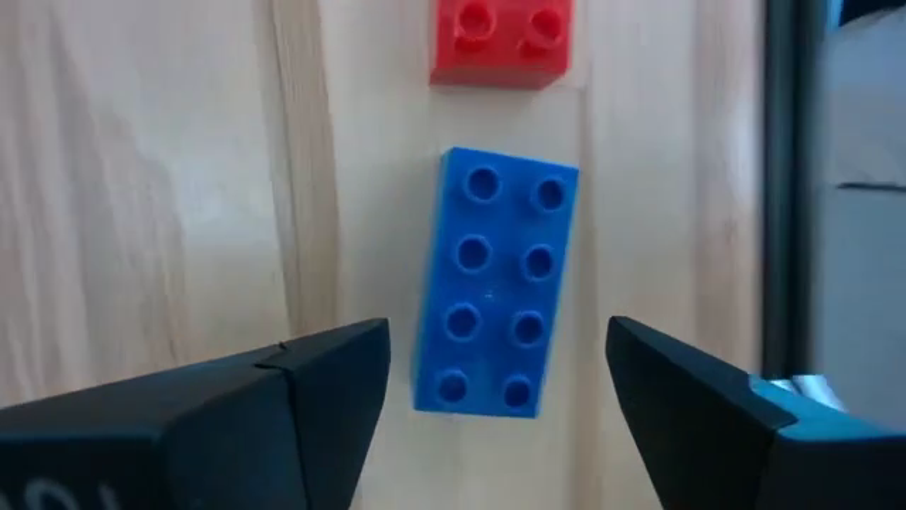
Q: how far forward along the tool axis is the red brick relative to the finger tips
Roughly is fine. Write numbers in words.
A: fifteen millimetres
